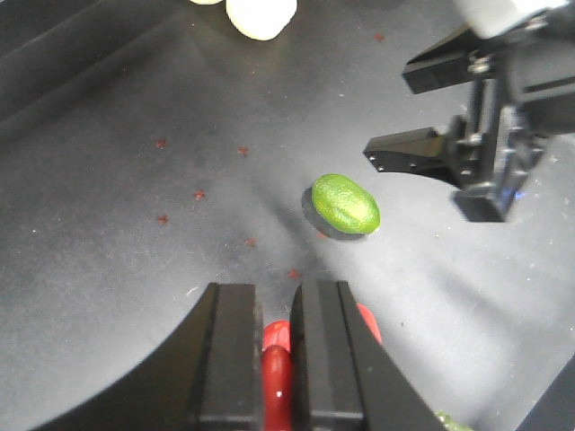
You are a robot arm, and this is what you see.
(1) how long the green oval fruit near <340, 201> in real life
In cm, please. Tell me briefly.
Solution: It measures roughly 8.2cm.
(2) How far should the jaws open to grab the green oval fruit near <340, 201>, in cm? Tell me briefly.
Solution: roughly 5.0cm
(3) Give me the depth of the green oval fruit near <340, 201>. In cm, please. Tell me briefly.
Solution: Around 46.3cm.
